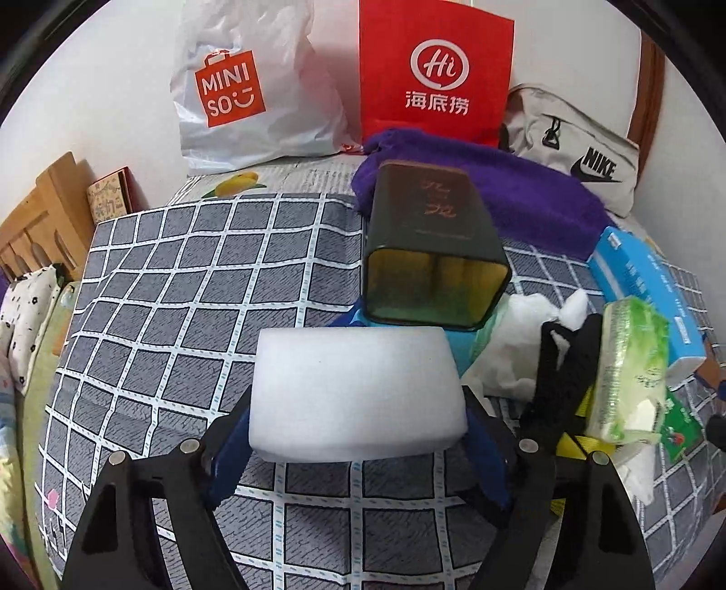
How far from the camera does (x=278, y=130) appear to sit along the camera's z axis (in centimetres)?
28.6

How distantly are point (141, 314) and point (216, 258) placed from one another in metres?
0.081

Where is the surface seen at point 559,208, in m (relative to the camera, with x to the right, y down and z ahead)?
(0.278, -0.148, 0.291)

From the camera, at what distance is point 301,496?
0.109m

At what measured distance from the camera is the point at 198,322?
171mm

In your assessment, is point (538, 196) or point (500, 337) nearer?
point (500, 337)

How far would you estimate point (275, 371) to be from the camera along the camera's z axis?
96mm

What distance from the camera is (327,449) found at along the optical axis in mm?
83

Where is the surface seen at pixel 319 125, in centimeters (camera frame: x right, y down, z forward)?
(-5.2, -25.4, 30.9)

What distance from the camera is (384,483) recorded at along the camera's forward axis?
0.370 feet

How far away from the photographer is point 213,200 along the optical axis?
235 millimetres

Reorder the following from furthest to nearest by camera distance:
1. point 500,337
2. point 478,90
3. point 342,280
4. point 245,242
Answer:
point 478,90 > point 245,242 > point 342,280 > point 500,337

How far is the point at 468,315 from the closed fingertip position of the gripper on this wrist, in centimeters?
8.3

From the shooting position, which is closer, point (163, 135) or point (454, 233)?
point (454, 233)

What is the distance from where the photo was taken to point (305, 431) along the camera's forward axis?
8.4cm

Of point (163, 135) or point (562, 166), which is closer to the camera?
point (562, 166)

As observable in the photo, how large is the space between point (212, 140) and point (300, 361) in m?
0.361

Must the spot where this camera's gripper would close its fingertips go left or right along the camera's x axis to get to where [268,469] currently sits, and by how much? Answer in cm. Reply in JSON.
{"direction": "left", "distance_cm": 4.3}

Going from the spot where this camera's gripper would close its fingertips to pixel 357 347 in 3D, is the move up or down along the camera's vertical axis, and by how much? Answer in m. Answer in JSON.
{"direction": "up", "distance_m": 0.023}

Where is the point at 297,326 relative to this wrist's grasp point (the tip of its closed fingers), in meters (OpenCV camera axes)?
(-0.037, -0.028, 0.038)

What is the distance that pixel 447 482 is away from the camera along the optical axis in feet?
0.372

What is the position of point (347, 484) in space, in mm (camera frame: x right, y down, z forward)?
(-5, 78, 112)

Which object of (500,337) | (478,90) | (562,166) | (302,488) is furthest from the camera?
(562,166)

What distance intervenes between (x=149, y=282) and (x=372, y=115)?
370mm

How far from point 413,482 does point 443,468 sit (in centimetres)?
1.7

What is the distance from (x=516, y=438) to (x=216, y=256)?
236mm

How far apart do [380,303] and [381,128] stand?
1.104ft
